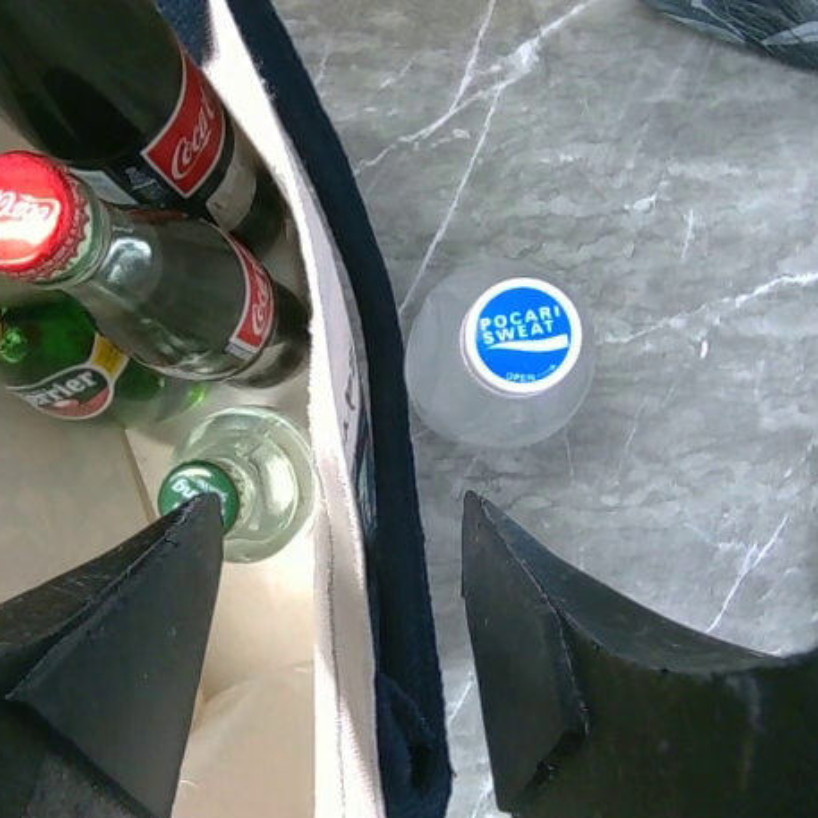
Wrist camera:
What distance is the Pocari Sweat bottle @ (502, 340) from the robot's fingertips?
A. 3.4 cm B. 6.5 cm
B.
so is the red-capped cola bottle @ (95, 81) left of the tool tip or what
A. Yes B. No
A.
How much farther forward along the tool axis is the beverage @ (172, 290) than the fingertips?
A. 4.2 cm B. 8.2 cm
B.
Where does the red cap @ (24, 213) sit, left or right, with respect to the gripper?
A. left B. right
A.
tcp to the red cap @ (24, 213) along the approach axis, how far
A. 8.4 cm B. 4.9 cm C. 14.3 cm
B.
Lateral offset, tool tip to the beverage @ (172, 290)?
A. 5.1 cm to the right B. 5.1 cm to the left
B.
